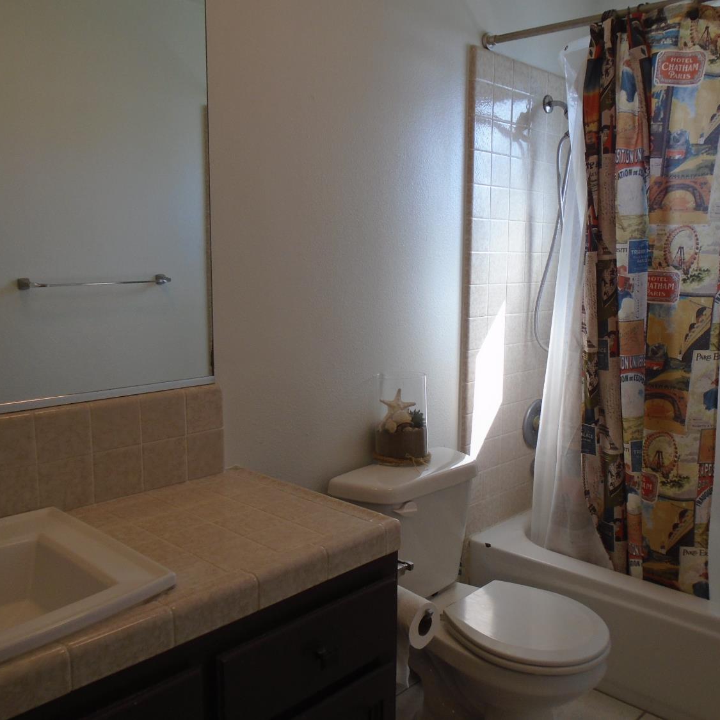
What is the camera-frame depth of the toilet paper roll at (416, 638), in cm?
155.6
